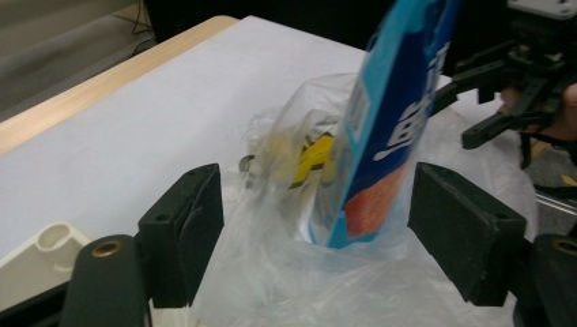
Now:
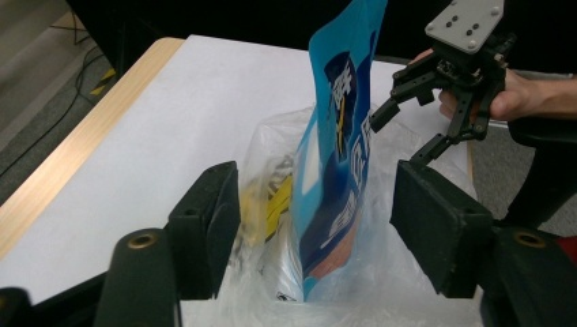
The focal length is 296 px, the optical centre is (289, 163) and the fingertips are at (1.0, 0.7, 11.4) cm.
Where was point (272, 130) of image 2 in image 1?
[319, 89]
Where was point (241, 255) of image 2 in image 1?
[264, 187]
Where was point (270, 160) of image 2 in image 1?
[311, 112]
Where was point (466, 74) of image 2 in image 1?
[543, 58]
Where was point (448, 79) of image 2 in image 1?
[519, 66]
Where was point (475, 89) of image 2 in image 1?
[551, 75]
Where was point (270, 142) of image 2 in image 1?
[314, 99]
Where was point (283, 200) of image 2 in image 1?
[318, 154]
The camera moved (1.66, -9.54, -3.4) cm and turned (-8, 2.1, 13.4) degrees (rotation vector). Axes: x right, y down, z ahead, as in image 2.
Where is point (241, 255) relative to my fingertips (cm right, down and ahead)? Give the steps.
In image 1: (264, 187)
Lens distortion: small
Corrected for the turn = (264, 187) rotated by (8, -2.1, -13.4) degrees = (255, 152)
Shift in y = 152 - 255 = -103 px
Pixels from centre = 152 - 163 = -11 px
Depth = (focal length × move down - pixels from centre × move ahead) / shift = (296 × (-9.54) - (-11) × (-3.4)) / (-103) = (-2823.84 - 37.4) / (-103) = -2861.24 / (-103) = 27.8 cm
Right of the camera = (x - centre x) × depth / focal length = (241 - 289) × 27.8 / 296 = -4.5 cm
Down from the camera = (y - centre y) × depth / focal length = (255 - 163) × 27.8 / 296 = 8.6 cm
Offset = (right, down, depth) - fingertips = (-4.5, 8.6, 27.8) - (1.0, 0.7, 11.4) = (-5.5, 7.9, 16.4) cm
Between the fingers? no
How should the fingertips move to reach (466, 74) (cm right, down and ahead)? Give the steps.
In image 1: (543, 58)
Lens distortion: small
Corrected for the turn = (543, 58) rotated by (8, -2.1, -13.4) degrees = (506, -46)
Shift in y = -46 - 74 = -120 px
Pixels from centre = -46 - 163 = -209 px
Depth = (focal length × move down - pixels from centre × move ahead) / shift = (296 × (-9.54) - (-209) × (-3.4)) / (-120) = (-2823.84 - 710.6) / (-120) = -3534.44 / (-120) = 29.5 cm
Right of the camera = (x - centre x) × depth / focal length = (466 - 289) × 29.5 / 296 = 17.6 cm
Down from the camera = (y - centre y) × depth / focal length = (74 - 163) × 29.5 / 296 = -8.9 cm
Offset = (right, down, depth) - fingertips = (17.6, -8.9, 29.5) - (1.0, 0.7, 11.4) = (16.6, -9.6, 18.1) cm
Between the fingers? no
